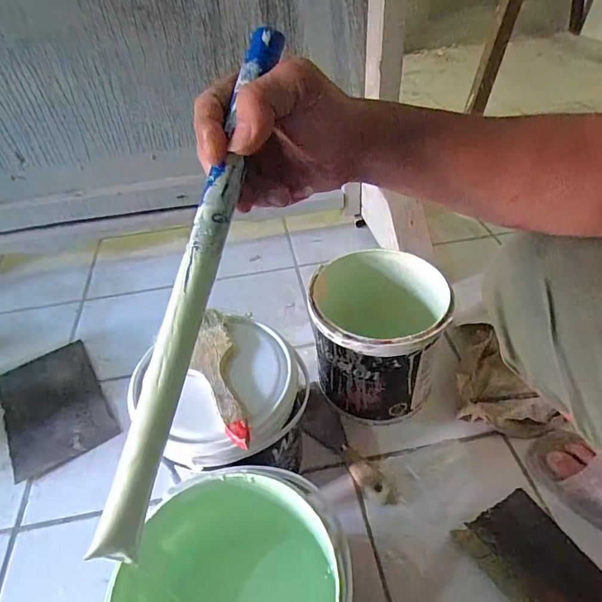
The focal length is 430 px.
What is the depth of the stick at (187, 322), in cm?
23.4
